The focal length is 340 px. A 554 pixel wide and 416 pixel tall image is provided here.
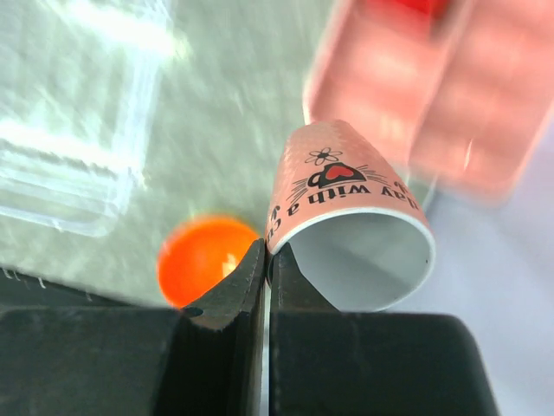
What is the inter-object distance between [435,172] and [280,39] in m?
0.22

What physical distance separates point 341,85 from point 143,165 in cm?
24.8

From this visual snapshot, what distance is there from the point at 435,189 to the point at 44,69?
480 millimetres

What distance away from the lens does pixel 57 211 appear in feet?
1.33

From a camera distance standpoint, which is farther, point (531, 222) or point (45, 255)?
point (45, 255)

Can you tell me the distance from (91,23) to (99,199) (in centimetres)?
19.2

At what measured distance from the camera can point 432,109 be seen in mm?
399

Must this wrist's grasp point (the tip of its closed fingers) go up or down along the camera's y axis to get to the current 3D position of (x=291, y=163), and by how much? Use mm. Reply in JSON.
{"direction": "up", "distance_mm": 39}

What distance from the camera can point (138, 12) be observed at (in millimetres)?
357

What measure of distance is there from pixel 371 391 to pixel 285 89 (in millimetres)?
390

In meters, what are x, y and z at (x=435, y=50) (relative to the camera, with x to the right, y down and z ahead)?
(0.156, -0.159, 0.345)

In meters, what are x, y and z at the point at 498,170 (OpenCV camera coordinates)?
(0.234, -0.039, 0.368)

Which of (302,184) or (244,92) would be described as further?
(244,92)

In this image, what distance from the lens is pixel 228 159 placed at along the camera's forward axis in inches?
15.98

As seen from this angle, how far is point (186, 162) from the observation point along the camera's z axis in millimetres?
403

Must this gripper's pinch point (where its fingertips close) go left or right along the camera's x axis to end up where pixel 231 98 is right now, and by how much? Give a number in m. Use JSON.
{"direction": "left", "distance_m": 0.054}

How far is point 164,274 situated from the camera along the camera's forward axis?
1.173ft

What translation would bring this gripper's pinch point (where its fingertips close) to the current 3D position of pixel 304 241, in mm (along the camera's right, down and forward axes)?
(16, -1, 20)

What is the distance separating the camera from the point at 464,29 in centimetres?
38.0

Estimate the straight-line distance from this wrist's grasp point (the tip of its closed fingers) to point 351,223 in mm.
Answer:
47

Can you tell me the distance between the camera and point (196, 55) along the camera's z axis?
0.37 m

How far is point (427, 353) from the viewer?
31 millimetres

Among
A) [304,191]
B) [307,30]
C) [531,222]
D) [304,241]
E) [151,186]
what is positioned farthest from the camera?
[151,186]

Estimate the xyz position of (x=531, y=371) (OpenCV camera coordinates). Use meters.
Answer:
(0.210, 0.140, 0.285)

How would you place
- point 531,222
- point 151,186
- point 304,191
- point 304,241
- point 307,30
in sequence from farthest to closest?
point 151,186, point 307,30, point 531,222, point 304,241, point 304,191

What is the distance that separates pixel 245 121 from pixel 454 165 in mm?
261
